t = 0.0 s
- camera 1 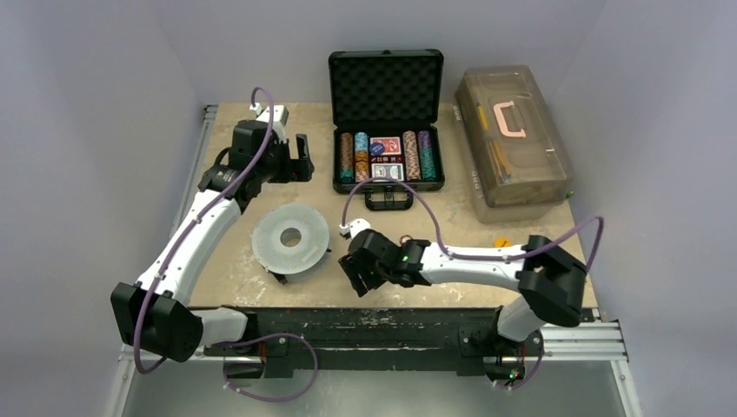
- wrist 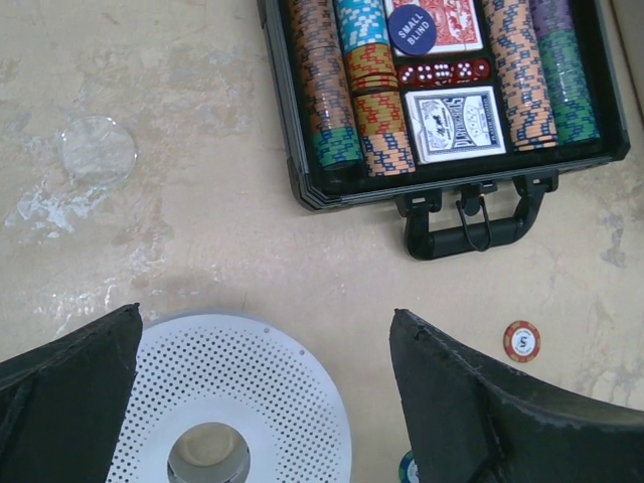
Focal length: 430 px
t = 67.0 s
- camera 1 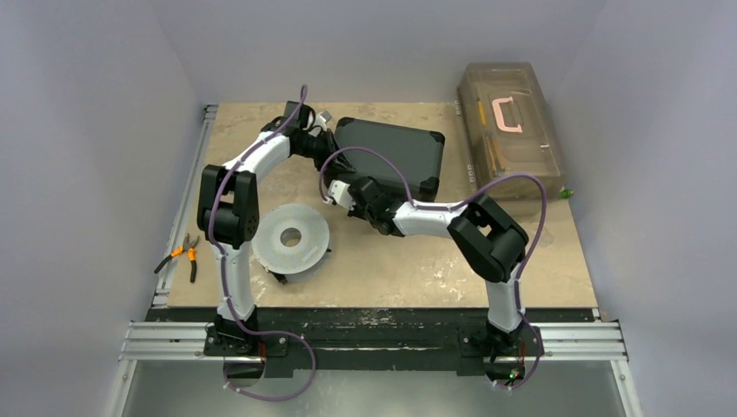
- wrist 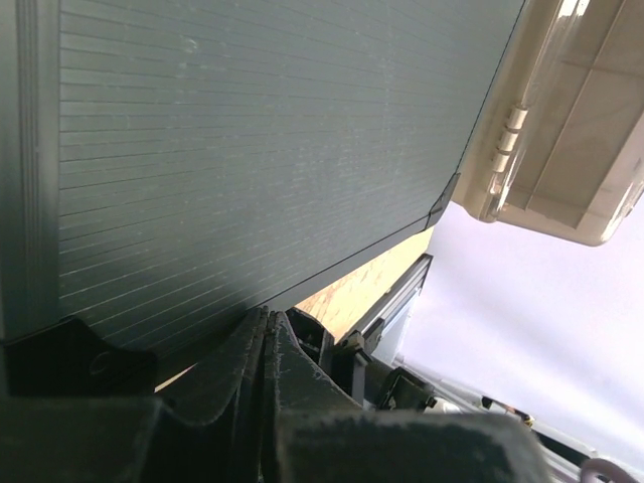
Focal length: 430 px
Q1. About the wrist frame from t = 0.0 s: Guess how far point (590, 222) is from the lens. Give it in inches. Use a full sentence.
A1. The depth of point (590, 222) is 18.4 in.

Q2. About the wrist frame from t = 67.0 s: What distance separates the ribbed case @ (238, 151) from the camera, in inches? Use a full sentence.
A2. The camera is separated from the ribbed case @ (238, 151) by 4.2 in.

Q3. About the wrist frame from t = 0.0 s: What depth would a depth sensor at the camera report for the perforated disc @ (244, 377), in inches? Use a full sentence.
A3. The picture puts the perforated disc @ (244, 377) at a depth of 11.4 in.

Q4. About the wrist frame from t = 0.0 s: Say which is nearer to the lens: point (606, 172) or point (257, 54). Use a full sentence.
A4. Between point (606, 172) and point (257, 54), the one closer to the camera is point (257, 54).

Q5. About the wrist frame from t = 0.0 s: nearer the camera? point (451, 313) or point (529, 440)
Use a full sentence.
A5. Depth-wise, of point (451, 313) and point (529, 440), the nearer is point (529, 440).

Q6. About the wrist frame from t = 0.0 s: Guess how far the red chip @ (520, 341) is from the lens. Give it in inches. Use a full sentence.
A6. From where the picture was taken, the red chip @ (520, 341) is about 16.9 in away.

